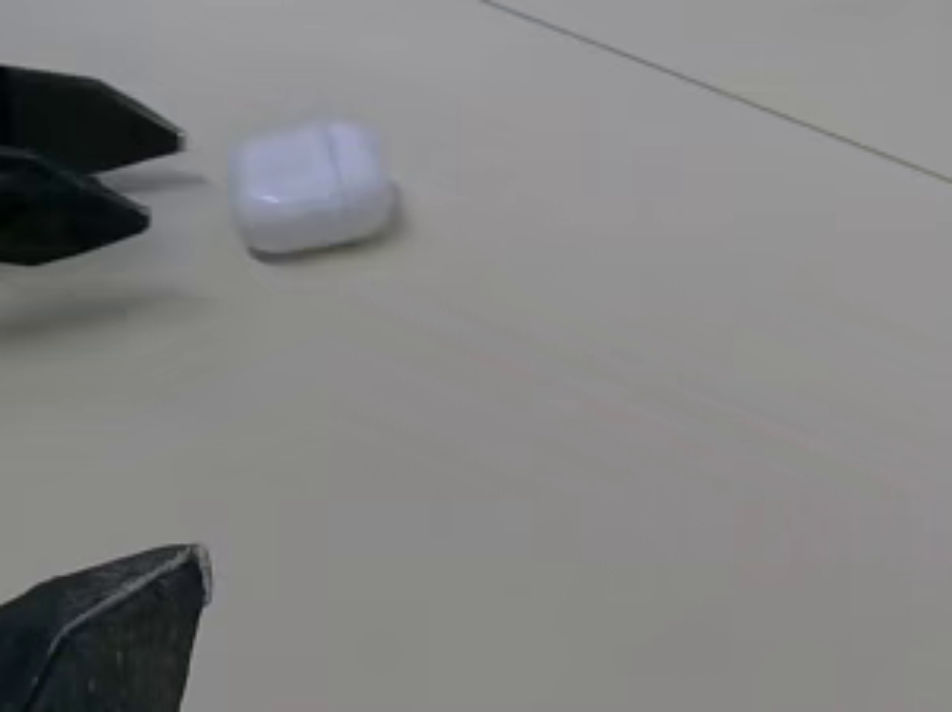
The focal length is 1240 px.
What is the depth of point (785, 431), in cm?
25.8
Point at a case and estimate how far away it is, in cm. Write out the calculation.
Location: (311, 188)
Edges: (233, 204), (388, 173)
Apparent size = √((388 - 233)² + (204 - 173)²) = 158 px
True size ≈ 4.4 cm
Depth = focal length · true size / apparent size = 1240 · 4.4 / 158 = 34.5 cm
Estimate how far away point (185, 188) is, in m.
0.379
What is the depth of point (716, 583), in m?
0.223
